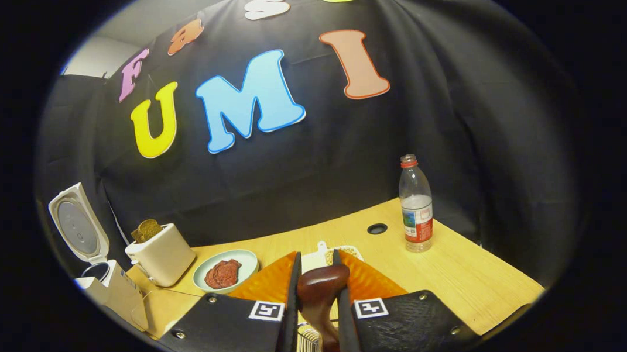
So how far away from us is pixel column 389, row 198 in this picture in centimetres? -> Close to 59.4 centimeters.
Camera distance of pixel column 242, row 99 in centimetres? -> That's 50.9 centimeters.
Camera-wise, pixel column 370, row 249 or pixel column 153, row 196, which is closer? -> I'd say pixel column 370, row 249.
